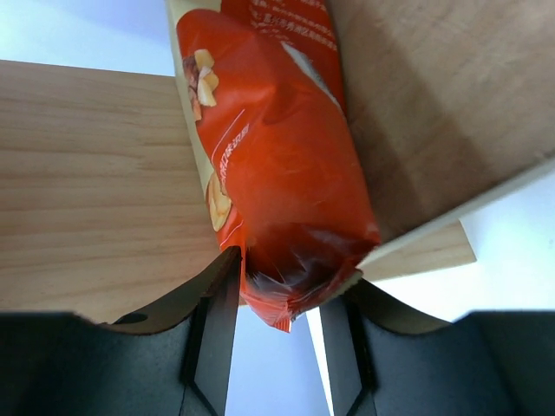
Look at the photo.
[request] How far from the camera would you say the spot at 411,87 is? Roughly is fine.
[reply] Estimated at 5 inches.
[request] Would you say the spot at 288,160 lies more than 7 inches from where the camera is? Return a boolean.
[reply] false
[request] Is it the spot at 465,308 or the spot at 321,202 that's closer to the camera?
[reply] The nearer one is the spot at 321,202.
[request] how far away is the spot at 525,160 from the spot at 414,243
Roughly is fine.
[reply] My estimate is 9 inches.
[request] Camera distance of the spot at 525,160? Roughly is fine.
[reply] It's 4 inches away.
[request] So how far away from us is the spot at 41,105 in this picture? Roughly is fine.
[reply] It's 9 inches away.
